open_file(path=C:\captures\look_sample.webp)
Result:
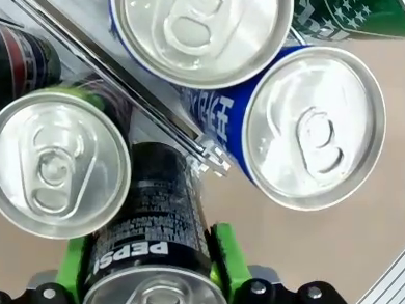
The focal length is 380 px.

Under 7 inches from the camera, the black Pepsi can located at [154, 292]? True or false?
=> True.
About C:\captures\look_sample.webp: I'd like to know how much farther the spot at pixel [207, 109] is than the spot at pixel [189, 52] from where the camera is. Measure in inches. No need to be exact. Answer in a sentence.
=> The depth of the spot at pixel [207, 109] exceeds that of the spot at pixel [189, 52] by 2 inches.
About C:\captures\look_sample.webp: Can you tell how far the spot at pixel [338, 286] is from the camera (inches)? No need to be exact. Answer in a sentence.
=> The camera is separated from the spot at pixel [338, 286] by 13 inches.
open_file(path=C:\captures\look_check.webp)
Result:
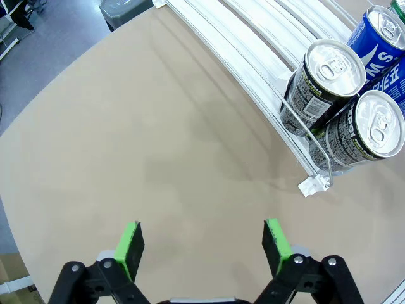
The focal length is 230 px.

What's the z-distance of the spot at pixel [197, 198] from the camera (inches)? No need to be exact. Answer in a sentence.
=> In this image, the depth of the spot at pixel [197, 198] is roughly 10 inches.
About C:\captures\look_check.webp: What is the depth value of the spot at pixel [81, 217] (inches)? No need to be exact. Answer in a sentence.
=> The range from the camera to the spot at pixel [81, 217] is 11 inches.
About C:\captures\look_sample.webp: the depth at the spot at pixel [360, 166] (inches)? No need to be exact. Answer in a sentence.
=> Measured from the camera, the spot at pixel [360, 166] is 5 inches away.
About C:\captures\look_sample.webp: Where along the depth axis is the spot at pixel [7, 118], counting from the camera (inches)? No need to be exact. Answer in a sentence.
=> From where the picture was taken, the spot at pixel [7, 118] is about 4 inches away.
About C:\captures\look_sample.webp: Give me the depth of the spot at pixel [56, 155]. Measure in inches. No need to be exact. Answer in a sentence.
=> The z-distance from the camera to the spot at pixel [56, 155] is 5 inches.
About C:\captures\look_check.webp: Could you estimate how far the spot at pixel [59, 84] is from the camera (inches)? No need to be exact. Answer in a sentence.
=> The picture puts the spot at pixel [59, 84] at a depth of 13 inches.
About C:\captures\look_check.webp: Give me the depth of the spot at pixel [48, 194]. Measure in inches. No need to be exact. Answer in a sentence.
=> The spot at pixel [48, 194] appears at a camera distance of 11 inches.
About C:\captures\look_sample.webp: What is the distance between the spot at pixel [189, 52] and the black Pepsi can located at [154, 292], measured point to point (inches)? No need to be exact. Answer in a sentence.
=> Taking depth into account, the spot at pixel [189, 52] and the black Pepsi can located at [154, 292] are 3 inches apart.
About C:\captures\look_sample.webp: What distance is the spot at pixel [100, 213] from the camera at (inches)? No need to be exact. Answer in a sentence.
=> The range from the camera to the spot at pixel [100, 213] is 5 inches.
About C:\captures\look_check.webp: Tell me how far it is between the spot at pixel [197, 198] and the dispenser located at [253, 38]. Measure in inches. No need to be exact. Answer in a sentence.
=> The distance of the spot at pixel [197, 198] from the dispenser located at [253, 38] is about 9 inches.
